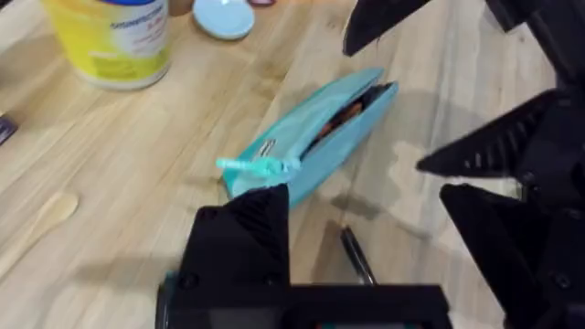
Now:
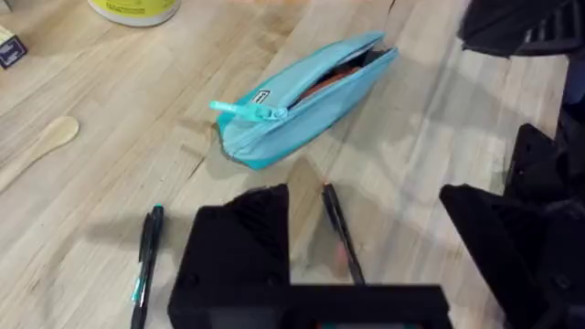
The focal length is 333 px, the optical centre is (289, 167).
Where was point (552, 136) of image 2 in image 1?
hidden
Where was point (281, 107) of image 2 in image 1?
[293, 158]
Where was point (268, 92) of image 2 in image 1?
[273, 141]
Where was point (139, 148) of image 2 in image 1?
[143, 215]
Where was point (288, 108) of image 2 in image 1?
[300, 158]
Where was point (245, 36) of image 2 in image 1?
[240, 85]
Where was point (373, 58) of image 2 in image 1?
[372, 93]
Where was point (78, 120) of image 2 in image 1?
[76, 193]
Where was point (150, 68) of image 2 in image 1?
[147, 129]
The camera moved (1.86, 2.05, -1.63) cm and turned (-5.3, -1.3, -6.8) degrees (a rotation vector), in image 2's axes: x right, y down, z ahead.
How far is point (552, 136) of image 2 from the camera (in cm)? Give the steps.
Match in image 1: hidden, so can't triangulate
Depth by eye ≈ 55.1 cm
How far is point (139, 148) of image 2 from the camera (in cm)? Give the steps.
Match in image 1: (143, 215)
Lens distortion: small
With the camera's turn undone = (143, 215) rotated by (5.3, 1.3, 6.8) degrees = (150, 167)
Shift in y = 167 - 148 = 19 px
Pixels from centre = 167 - 167 = 0 px
Depth = (focal length * move down - pixels from centre * move ahead) / shift = (333 * 2.05 - 0 * (-1.63)) / 19 = (682.65 - 0) / 19 = 682.65 / 19 = 35.9 cm
